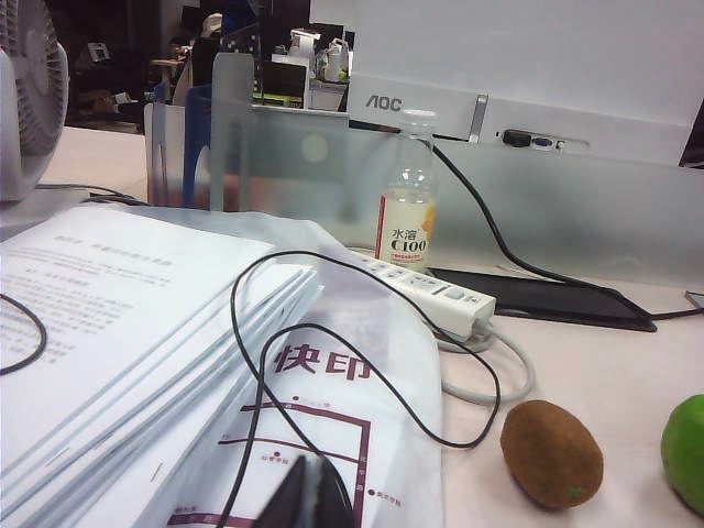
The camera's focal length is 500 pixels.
Query: By how much, and which way, is the white power strip at (453, 307) off to the side of the gripper? Roughly is fine.
Result: Right 9 cm
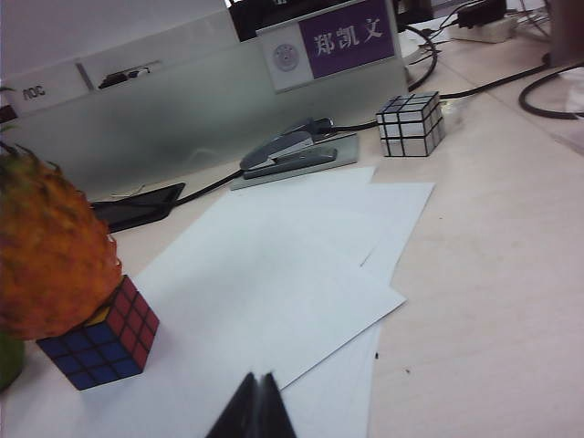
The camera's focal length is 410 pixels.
Query: By how much, and which way, is the pineapple at (59, 264) off to the side of the gripper? Roughly is fine.
Result: Left 15 cm
